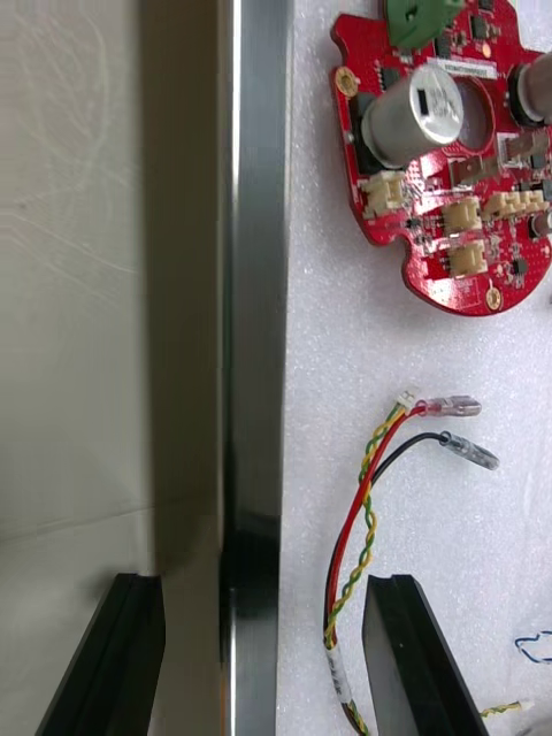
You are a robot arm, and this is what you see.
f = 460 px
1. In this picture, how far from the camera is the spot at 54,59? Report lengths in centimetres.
Close to 8.4cm.
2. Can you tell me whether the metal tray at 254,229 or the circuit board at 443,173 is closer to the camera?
The metal tray is closest.
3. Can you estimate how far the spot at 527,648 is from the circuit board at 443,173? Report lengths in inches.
It comes to 8.4in.
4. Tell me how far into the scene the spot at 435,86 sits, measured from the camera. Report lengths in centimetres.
Depth: 9.2cm.
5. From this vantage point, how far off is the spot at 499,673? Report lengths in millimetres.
Close to 203mm.
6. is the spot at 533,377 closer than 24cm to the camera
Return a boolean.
True
